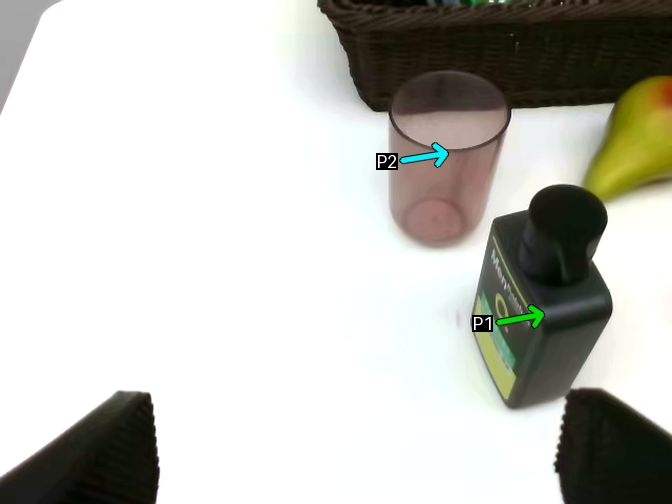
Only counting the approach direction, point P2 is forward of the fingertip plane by 22.6 centimetres.
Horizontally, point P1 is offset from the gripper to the right.
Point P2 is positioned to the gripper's right.
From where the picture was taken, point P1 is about 26.9 centimetres away.
